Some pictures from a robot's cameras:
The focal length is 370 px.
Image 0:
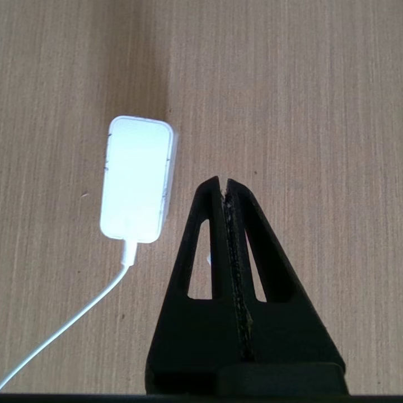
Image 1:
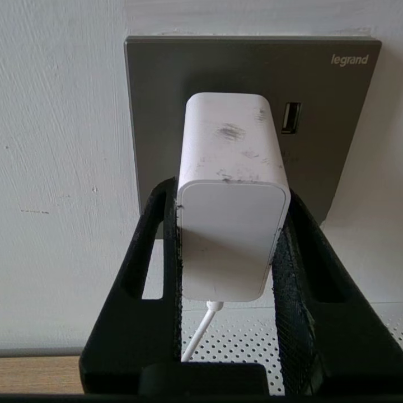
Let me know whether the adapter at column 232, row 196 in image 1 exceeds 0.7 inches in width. Yes
